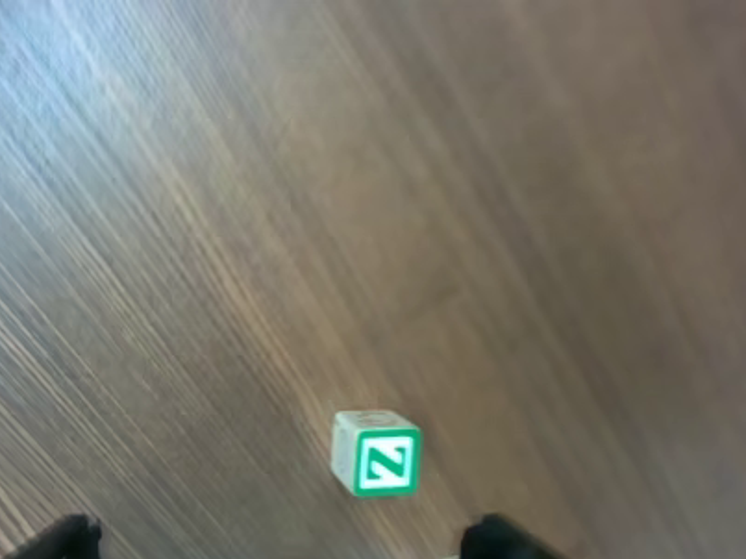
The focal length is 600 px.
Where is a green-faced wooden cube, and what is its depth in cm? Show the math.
Location: (374, 435)
Opposite edges: (332, 454), (421, 454)
Size in the image = 421 - 332 = 89 px
True size ~ 4.0 cm
Depth = focal length * true size / size in the image = 600 * 4.0 / 89 = 27.0 cm
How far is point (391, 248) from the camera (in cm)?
28.0
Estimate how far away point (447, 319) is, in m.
0.292
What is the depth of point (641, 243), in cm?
31.5
